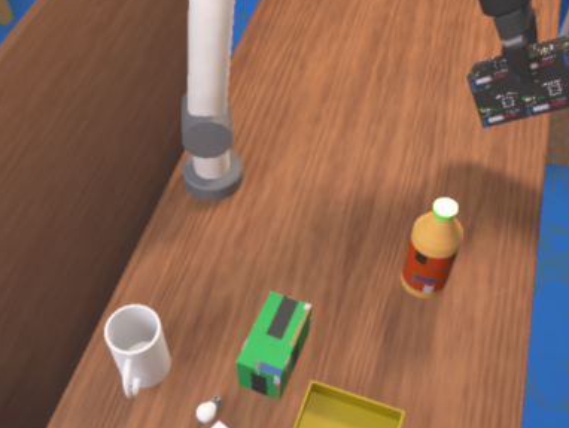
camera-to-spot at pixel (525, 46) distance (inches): 39.1
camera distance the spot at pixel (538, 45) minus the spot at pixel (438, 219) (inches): 6.3
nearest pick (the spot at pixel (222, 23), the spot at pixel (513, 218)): spot at pixel (222, 23)
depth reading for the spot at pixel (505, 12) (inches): 39.2
